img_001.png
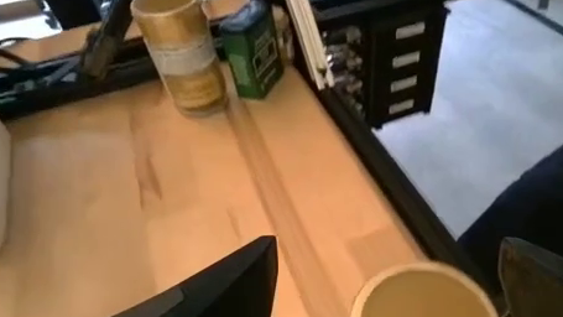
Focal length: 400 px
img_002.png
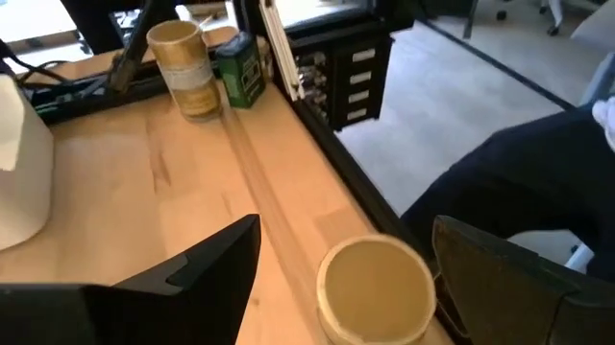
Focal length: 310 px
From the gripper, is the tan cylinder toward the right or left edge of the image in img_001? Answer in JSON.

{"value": "left"}

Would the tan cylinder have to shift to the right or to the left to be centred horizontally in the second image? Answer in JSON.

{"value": "right"}

